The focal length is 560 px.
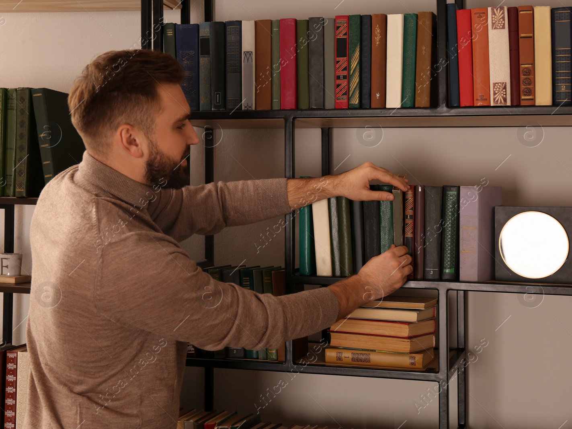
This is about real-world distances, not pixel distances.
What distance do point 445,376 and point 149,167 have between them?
0.84 metres

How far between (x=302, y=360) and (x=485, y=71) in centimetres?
85

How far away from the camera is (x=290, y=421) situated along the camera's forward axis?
1.79 metres

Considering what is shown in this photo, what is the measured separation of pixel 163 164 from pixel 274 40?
46cm

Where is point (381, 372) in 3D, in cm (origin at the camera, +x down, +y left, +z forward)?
(39, -23, 137)

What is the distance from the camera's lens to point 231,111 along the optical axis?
145 cm

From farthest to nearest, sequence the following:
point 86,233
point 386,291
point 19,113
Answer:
point 19,113 > point 386,291 > point 86,233

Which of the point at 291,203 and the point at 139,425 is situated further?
the point at 291,203

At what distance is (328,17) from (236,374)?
1.18 metres

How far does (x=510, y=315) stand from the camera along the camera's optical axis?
62.6 inches

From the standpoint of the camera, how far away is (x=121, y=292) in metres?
1.06

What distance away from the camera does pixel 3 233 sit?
199 centimetres

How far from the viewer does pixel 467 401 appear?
1.63 meters

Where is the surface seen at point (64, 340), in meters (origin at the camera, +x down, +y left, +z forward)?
(0.25, 0.44, 1.12)

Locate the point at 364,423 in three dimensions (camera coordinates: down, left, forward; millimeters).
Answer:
(645, -243, 1718)

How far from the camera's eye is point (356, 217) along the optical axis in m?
1.39

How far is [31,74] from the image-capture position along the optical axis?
197cm

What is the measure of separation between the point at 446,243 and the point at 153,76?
779mm

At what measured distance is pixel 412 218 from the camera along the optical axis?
135 cm

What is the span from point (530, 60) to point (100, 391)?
1.18 m

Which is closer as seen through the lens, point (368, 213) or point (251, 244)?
point (368, 213)

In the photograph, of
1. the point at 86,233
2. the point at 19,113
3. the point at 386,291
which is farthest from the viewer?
the point at 19,113

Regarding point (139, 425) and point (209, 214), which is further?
point (209, 214)
